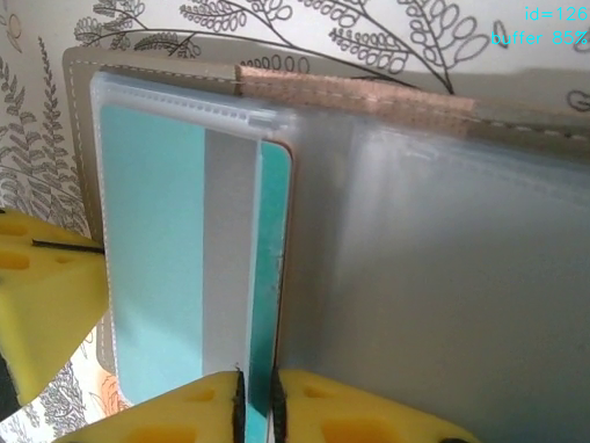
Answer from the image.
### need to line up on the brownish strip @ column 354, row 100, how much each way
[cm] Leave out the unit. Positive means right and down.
1.6, -5.7

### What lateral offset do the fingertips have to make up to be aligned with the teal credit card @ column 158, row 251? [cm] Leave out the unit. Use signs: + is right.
-2.3

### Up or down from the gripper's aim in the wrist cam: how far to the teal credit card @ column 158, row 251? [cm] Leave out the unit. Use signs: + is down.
-2.0

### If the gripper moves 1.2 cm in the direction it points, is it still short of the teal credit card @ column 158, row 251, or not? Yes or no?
Yes

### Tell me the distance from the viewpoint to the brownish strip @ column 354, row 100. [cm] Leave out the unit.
7.7

